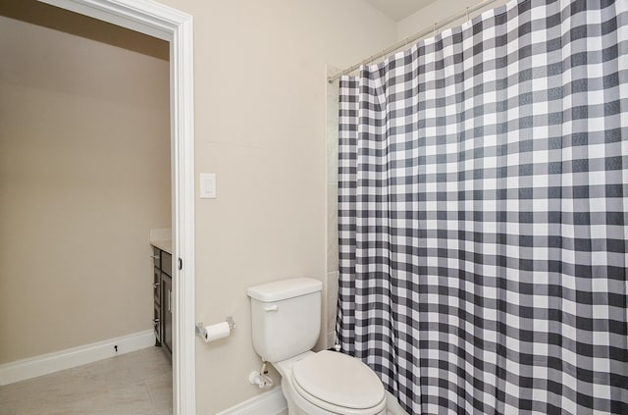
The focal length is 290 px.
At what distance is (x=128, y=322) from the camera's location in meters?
2.36

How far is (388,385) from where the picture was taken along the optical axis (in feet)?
5.16

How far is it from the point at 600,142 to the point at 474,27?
0.65 meters

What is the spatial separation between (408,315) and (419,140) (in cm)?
86

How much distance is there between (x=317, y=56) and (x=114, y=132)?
1.72 m

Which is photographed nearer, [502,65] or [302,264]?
[502,65]

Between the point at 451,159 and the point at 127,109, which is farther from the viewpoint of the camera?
the point at 127,109

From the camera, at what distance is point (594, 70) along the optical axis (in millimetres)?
896

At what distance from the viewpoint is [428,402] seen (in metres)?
1.33

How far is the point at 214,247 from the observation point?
140 cm

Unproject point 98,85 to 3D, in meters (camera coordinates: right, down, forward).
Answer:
(-1.66, -0.93, 2.21)

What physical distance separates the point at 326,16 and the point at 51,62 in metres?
1.97

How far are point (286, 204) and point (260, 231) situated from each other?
0.22m

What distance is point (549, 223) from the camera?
100cm

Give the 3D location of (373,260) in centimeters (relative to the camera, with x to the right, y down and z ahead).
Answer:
(34, 30, 164)

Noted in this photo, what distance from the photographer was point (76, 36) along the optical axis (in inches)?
83.7

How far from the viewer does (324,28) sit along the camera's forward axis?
5.89ft

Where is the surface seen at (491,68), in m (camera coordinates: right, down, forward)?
(0.70, -0.55, 1.14)

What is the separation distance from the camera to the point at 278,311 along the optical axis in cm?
144

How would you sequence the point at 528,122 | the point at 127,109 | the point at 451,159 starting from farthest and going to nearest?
the point at 127,109 → the point at 451,159 → the point at 528,122

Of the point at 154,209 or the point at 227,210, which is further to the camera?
the point at 154,209

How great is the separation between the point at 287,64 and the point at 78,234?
6.51 feet

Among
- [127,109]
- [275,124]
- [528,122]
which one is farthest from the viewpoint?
[127,109]
